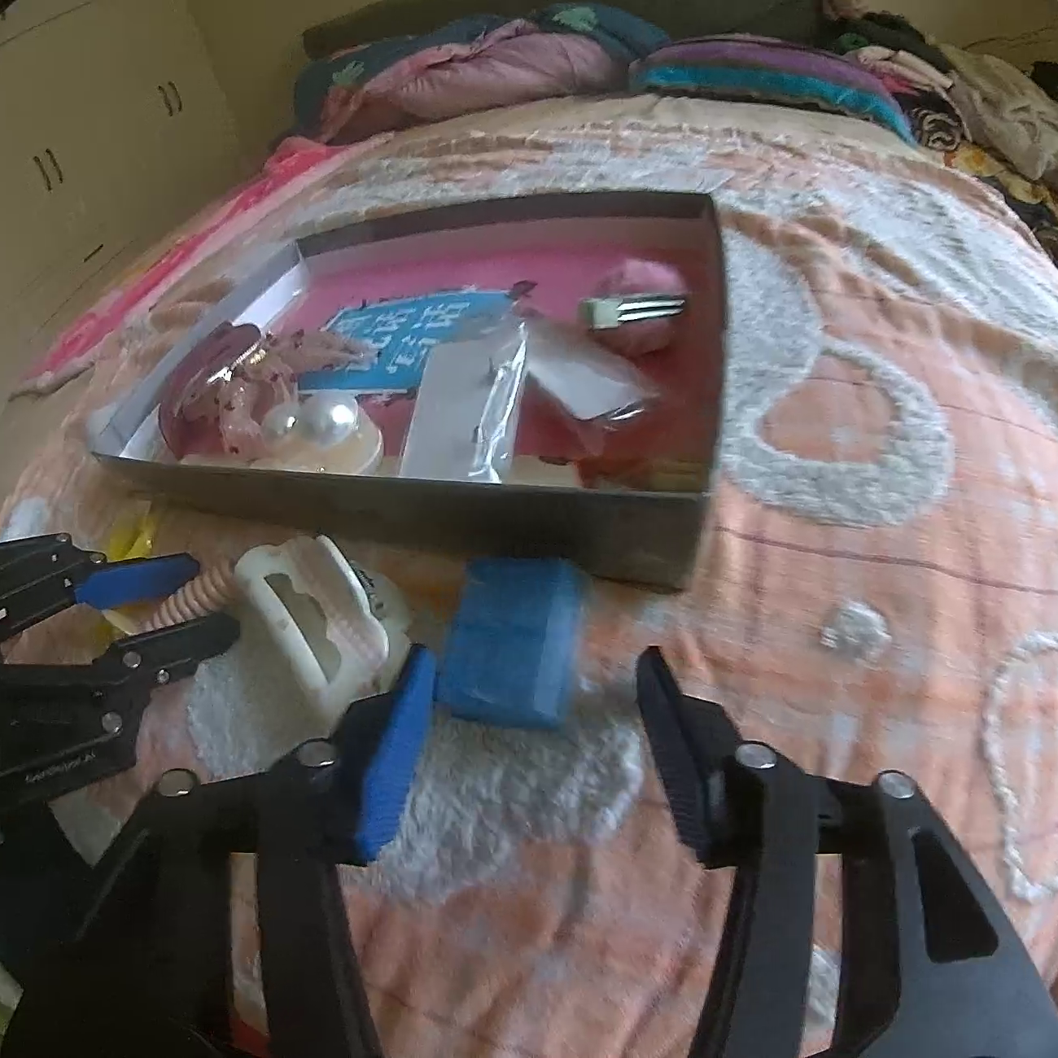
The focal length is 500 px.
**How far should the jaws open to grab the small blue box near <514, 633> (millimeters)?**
My estimate is 32mm.

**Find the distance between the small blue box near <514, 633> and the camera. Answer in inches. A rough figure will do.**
Depth: 5in.

